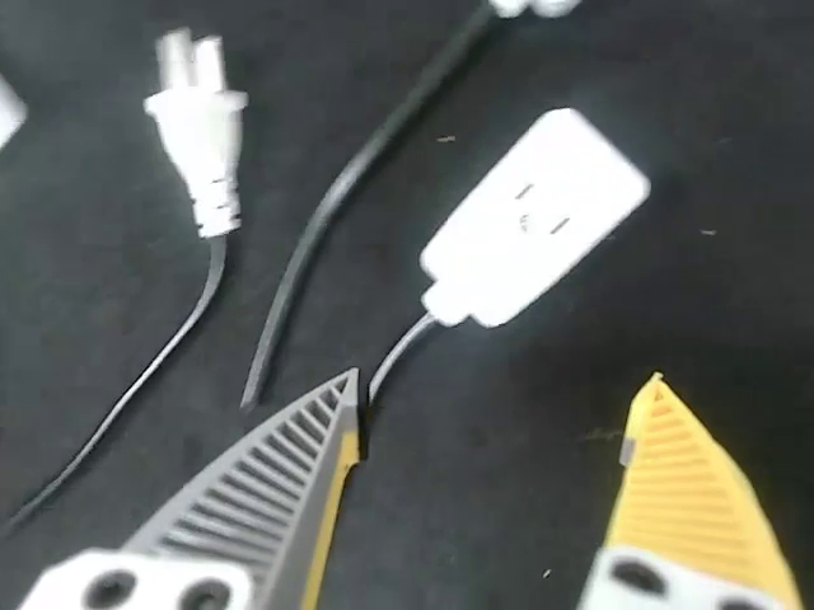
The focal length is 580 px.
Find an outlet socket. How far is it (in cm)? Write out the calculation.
Location: (534, 215)
Edge pixels: (432, 318), (608, 142)
Size in the image = sqrt((608 - 432)**2 + (318 - 142)**2) = 249 px
Actual size ~ 6.4 cm
Depth = focal length * actual size / size in the image = 580 * 6.4 / 249 = 14.9 cm
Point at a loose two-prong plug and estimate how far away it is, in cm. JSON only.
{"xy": [197, 113], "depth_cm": 15.9}
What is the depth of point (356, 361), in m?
0.171
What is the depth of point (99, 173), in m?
0.183
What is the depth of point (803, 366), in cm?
15.2
